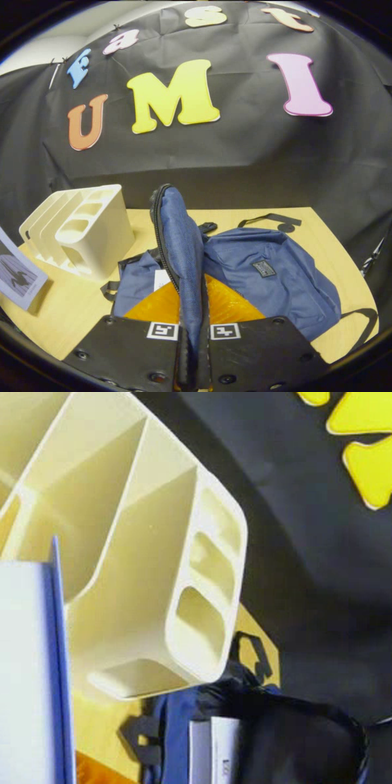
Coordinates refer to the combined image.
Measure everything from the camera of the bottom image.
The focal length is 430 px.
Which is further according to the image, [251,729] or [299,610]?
[299,610]

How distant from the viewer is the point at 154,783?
42.7 centimetres

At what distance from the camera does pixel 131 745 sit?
1.394 ft

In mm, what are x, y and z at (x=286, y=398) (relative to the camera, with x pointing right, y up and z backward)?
(162, 302, -558)

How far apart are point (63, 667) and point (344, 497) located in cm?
67.7

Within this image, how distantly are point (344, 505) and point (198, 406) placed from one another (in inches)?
12.40

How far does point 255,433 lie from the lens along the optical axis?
60.1 cm

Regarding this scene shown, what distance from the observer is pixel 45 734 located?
0.109m

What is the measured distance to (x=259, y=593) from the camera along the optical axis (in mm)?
858

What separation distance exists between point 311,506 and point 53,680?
2.166 ft

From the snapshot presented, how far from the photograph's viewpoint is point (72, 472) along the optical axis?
399mm

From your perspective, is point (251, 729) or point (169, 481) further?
point (251, 729)

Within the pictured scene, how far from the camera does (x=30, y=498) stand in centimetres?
42.4

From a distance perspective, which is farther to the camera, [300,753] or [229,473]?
[229,473]

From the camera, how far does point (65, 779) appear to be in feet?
0.338

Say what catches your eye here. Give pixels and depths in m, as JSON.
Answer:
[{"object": "thin book", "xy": [4, 696], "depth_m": 0.109}, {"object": "cream bookshelf", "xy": [65, 486], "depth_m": 0.409}]

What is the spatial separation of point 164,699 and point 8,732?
0.386 metres

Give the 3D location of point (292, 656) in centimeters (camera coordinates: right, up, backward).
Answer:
(23.8, -17.5, -96.7)
